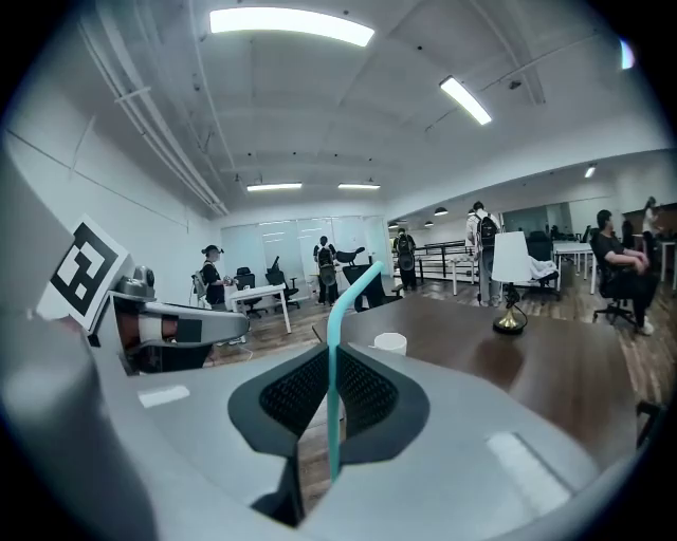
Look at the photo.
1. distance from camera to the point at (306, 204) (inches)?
171.4 inches
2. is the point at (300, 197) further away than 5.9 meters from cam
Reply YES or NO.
NO
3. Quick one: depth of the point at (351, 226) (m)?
4.845 meters
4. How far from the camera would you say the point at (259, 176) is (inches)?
136.7 inches
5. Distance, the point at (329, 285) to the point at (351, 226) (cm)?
229.6 centimeters
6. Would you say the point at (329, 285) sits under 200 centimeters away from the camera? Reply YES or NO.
NO
